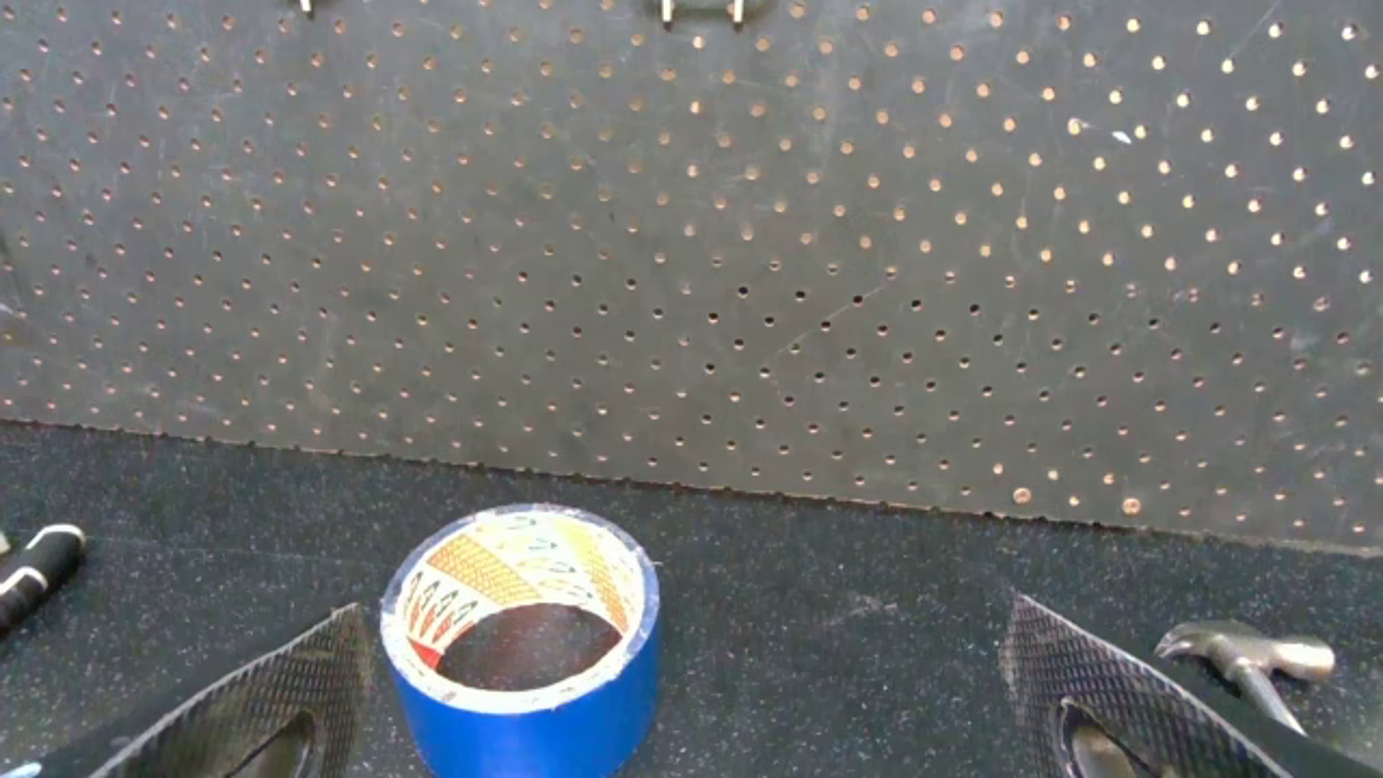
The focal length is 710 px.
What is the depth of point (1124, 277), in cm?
29.4
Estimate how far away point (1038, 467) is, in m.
0.331
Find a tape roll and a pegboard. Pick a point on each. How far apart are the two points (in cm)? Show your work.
Tape roll: at (521, 558), depth ≈ 27.9 cm
Pegboard: at (895, 251), depth ≈ 30.3 cm
Gap in the image plane ≈ 19.9 cm
Depth gap = 30.3 - 27.9 = 2.4 cm
Straight-line distance = √(gap in the image plane² + depth gap²) = √(19.9² + 2.4²) = 20.0 cm
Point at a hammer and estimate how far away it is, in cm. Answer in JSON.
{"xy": [1245, 655], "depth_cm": 26.1}
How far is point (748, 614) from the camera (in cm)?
29.2
